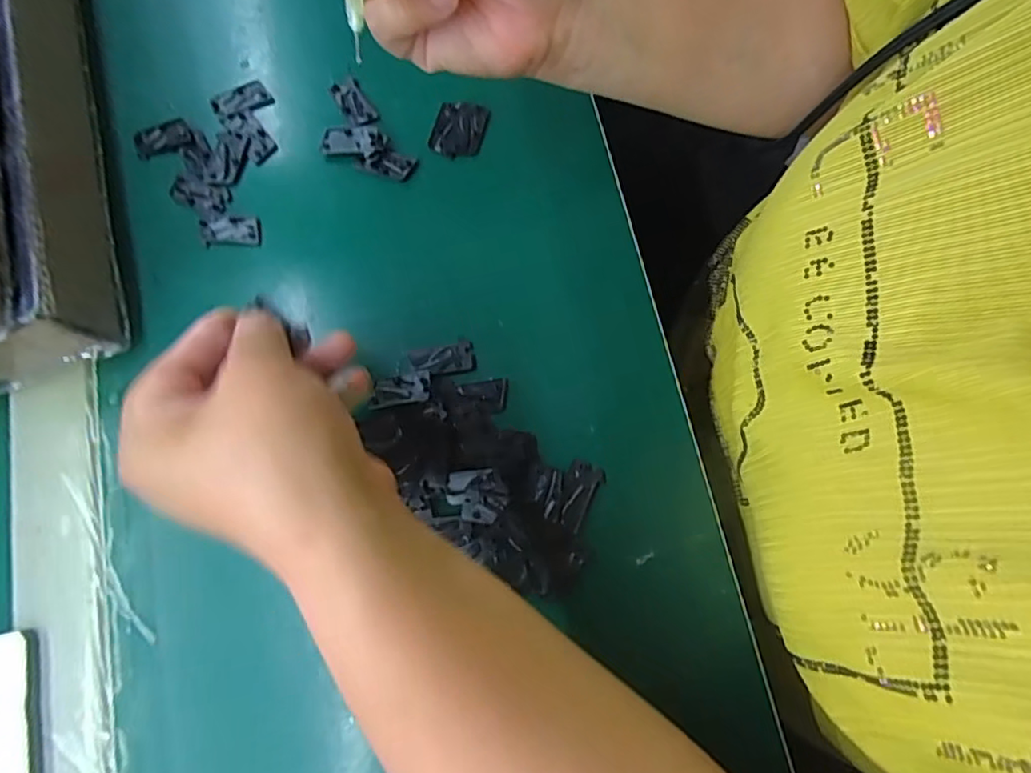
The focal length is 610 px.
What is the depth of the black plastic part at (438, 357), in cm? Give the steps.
Edges: (410, 370), (475, 354)
Actual size ≈ 3.6 cm
Size in the image = √((475 − 410)² + (370 − 354)²) = 67 px
Depth = focal length × actual size / size in the image = 610 × 3.6 / 67 = 32.8 cm
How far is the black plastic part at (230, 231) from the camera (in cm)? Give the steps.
Edges: (199, 229), (262, 232)
Actual size ≈ 3.6 cm
Size in the image = √((262 − 199)² + (232 − 229)²) = 63 px
Depth = focal length × actual size / size in the image = 610 × 3.6 / 63 = 34.9 cm
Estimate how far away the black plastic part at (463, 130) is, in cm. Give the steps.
Edges: (469, 101), (449, 160)
Actual size ≈ 3.7 cm
Size in the image = √((469 − 449)² + (160 − 101)²) = 62 px
Depth = focal length × actual size / size in the image = 610 × 3.7 / 62 = 36.4 cm
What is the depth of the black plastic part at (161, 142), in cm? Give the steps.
Edges: (135, 149), (194, 131)
Actual size ≈ 3.7 cm
Size in the image = √((194 − 135)² + (149 − 131)²) = 62 px
Depth = focal length × actual size / size in the image = 610 × 3.7 / 62 = 36.4 cm
